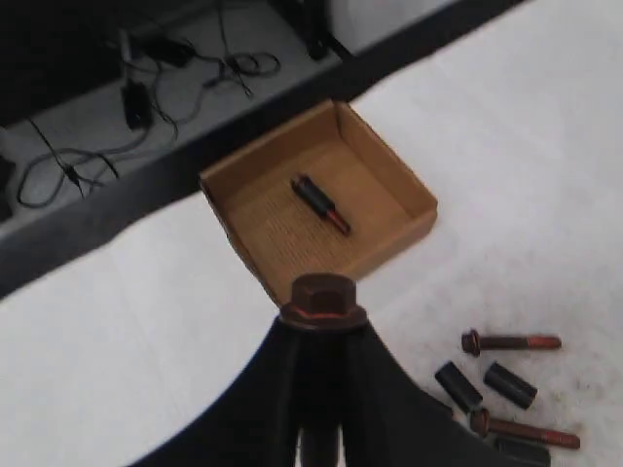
The camera is separated from the rusty hex-head bolt at column 323, row 295 by 10.8 centimeters.
Out of the spot at pixel column 248, row 275 and the spot at pixel column 112, row 91, the one further from the camera is the spot at pixel column 112, row 91.
Of the spot at pixel column 128, row 62 and the brown cardboard box at column 379, row 249, the one in front from the camera's view is the brown cardboard box at column 379, row 249.
The spot at pixel column 248, row 275 lies at a distance from the brown cardboard box at column 379, row 249 of about 12.0 centimeters.
